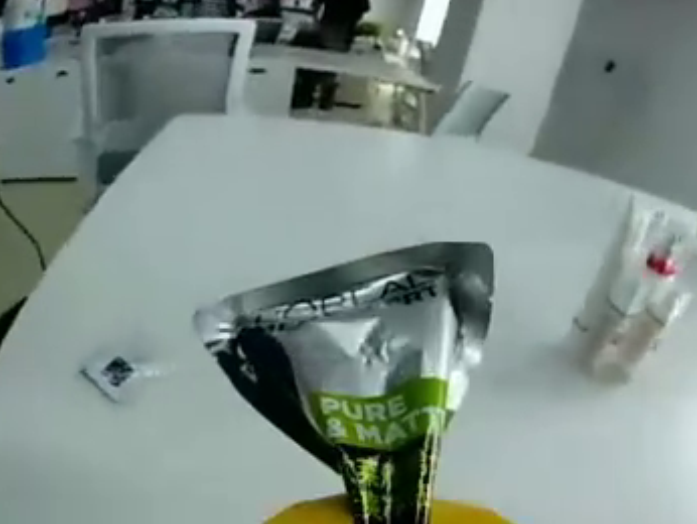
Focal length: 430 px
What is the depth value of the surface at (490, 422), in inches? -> 12.2 inches.
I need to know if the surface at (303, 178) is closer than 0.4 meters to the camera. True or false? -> False.
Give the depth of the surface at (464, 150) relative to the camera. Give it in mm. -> 1025 millimeters.
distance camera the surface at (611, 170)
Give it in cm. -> 274.6 centimeters.
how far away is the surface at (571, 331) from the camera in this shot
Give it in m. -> 0.429 meters.
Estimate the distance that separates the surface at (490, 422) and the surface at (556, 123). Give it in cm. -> 369.2 centimeters.
